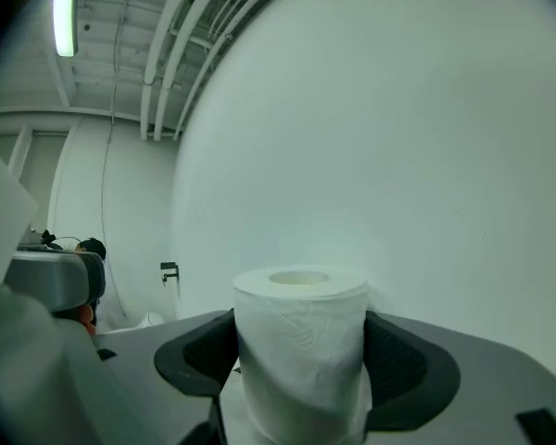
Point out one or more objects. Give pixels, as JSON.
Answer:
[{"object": "toilet paper roll", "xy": [301, 349]}]

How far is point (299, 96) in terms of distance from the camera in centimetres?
21.0

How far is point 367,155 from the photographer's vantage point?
12.8cm

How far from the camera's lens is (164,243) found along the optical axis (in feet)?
5.882

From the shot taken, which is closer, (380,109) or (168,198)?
(380,109)

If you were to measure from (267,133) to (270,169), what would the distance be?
7.6 cm

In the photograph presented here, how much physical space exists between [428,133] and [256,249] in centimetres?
25.5

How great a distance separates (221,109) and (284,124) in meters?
0.477

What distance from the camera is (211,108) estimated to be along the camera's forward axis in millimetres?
683

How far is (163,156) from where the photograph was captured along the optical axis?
190.6 centimetres

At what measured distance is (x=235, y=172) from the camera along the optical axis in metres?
0.345

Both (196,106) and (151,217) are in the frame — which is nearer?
(196,106)

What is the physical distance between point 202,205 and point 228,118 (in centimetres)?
29.5

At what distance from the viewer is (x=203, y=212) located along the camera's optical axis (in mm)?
518

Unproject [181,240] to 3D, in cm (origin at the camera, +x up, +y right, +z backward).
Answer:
(-10.1, -58.8, -90.2)

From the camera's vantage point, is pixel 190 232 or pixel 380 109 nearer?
pixel 380 109

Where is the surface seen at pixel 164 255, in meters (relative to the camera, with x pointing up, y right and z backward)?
(-0.381, -1.419, -1.767)

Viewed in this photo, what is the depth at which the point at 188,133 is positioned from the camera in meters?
1.282
